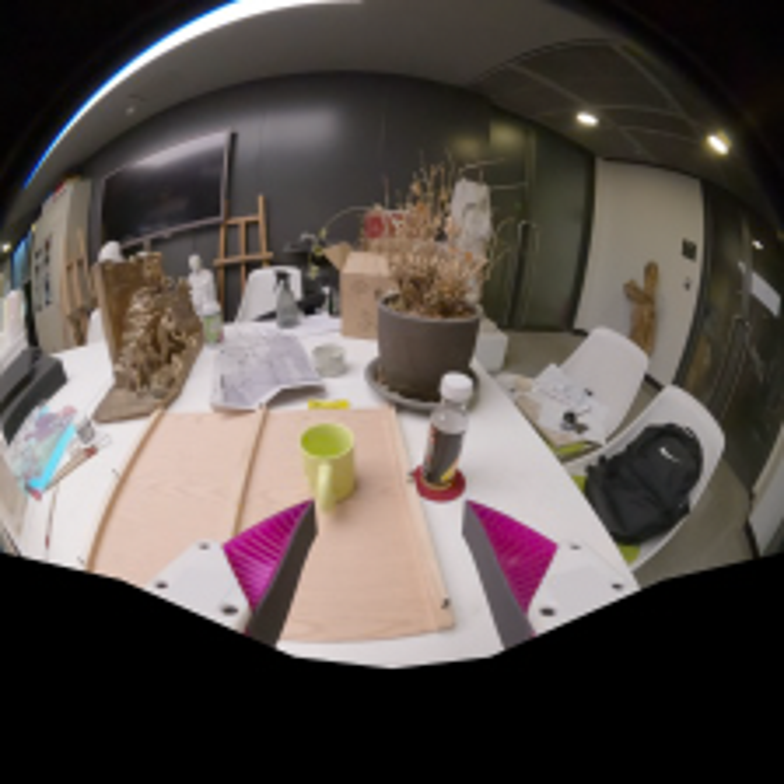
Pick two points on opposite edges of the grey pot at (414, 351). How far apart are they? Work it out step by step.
Real size ≈ 19.0 cm
Edge pixels: (380, 343), (469, 358)
Size in pixels = √((469 − 380)² + (358 − 343)²) = 90 px
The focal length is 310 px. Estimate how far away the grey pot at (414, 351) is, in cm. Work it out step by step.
Distance = focal length × real size ÷ size in pixels = 310 × 19.0 ÷ 90 = 65.4 cm
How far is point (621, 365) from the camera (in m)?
1.055
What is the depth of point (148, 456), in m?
0.448
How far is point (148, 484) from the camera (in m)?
0.393
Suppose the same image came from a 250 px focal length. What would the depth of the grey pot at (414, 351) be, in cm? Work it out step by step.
Distance = focal length × real size ÷ size in pixels = 250 × 19.0 ÷ 90 = 52.8 cm
